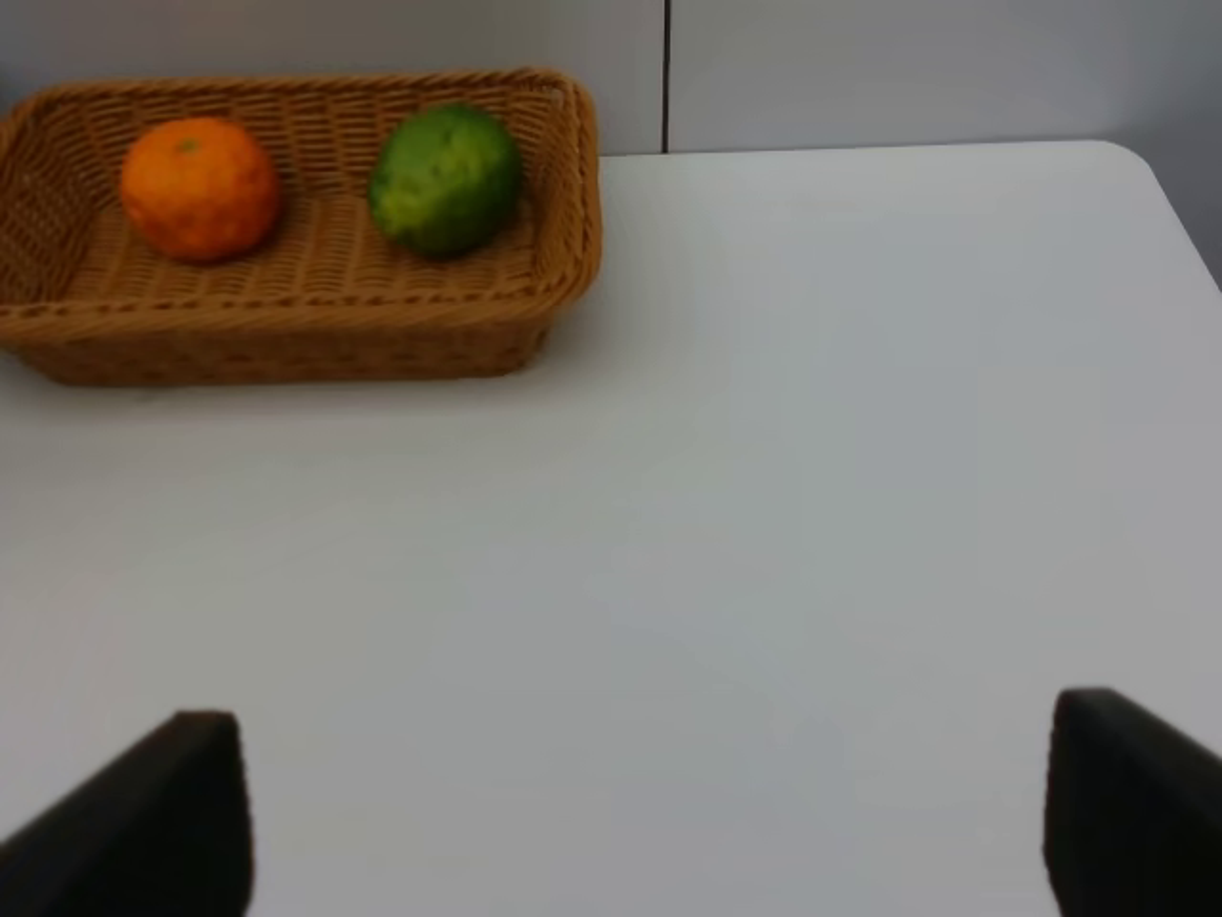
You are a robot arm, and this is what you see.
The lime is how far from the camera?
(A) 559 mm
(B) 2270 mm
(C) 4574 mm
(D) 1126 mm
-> A
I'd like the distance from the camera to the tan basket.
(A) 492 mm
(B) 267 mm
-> A
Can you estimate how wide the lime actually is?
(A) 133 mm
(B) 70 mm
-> B
